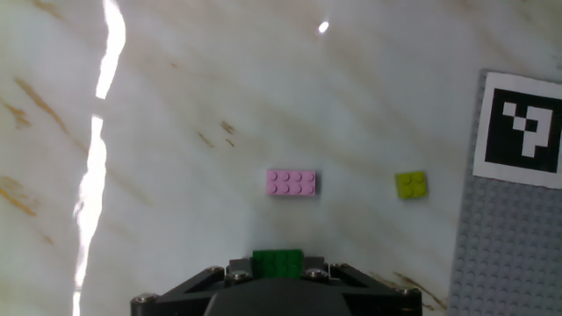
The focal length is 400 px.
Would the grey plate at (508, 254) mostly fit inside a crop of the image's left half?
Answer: no
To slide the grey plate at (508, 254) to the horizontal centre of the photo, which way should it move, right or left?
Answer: left
